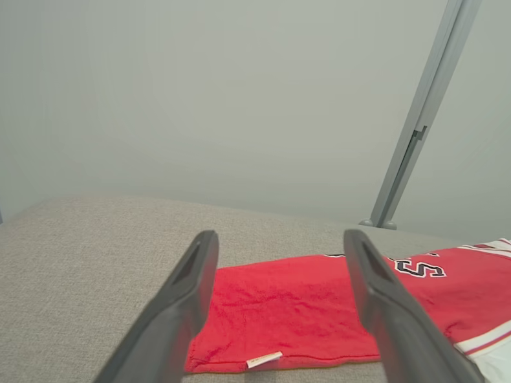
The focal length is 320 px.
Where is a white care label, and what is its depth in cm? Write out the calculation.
Pixel: (271, 356)
Edges: (247, 364), (282, 354)
Size in pixels = √((282 − 247)² + (364 − 354)²) = 36 px
Actual size ≈ 2.6 cm
Depth = focal length × actual size ÷ size in pixels = 320 × 2.6 ÷ 36 = 23.1 cm
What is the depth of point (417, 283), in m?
0.325
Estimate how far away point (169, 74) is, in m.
0.653
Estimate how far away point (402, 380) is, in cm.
6.1
